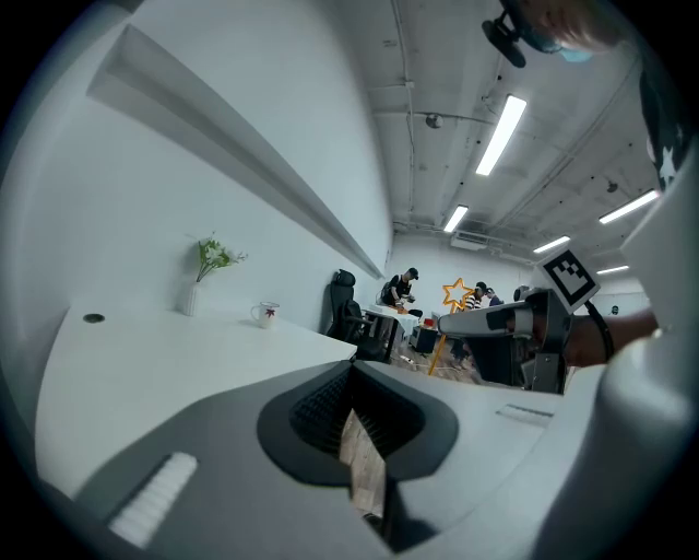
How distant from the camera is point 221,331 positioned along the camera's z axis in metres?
0.44

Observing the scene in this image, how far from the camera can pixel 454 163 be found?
2.14 meters

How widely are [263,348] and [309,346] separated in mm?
161

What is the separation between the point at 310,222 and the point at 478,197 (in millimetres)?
3647

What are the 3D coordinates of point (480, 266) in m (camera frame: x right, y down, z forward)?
(4.040, -0.378, 4.333)

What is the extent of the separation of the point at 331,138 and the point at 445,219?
13.218 ft

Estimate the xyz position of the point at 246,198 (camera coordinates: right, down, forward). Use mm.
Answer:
(-488, -378, 659)

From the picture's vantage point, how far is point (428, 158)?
7.278ft

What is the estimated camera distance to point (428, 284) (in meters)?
4.57

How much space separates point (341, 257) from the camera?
72.72 inches

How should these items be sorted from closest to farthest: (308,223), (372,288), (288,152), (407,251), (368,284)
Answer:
1. (288,152)
2. (308,223)
3. (368,284)
4. (372,288)
5. (407,251)

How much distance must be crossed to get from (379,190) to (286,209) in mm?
1975

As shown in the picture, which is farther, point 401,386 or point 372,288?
point 372,288

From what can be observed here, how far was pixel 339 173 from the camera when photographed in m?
1.12

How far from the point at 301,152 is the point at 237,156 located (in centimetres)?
31.7

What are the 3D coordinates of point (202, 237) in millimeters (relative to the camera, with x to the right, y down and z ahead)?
(-575, -159, 509)

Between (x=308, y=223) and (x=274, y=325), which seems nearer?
(x=274, y=325)

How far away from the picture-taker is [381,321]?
6.950ft

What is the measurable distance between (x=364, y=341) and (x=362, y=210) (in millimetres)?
1415

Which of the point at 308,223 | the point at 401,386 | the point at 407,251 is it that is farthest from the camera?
the point at 407,251

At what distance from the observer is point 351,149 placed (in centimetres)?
122.0

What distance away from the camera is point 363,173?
159.7 cm

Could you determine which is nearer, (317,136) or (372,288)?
(317,136)
